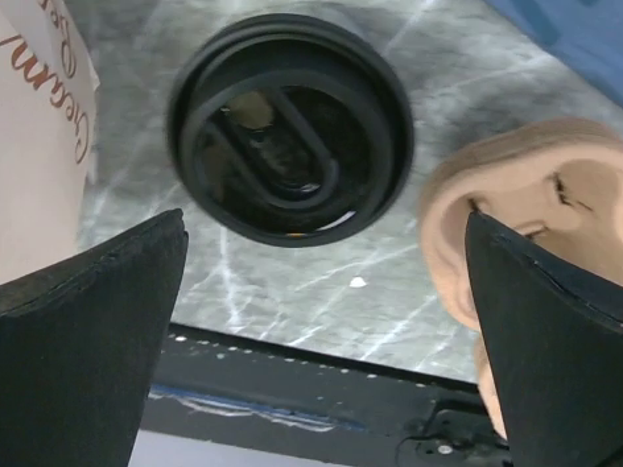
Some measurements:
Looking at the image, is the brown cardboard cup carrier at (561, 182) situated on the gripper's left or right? For the brown cardboard cup carrier at (561, 182), it's right.
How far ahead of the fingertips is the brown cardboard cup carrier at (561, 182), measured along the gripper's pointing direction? 8.2 cm along the approach axis.
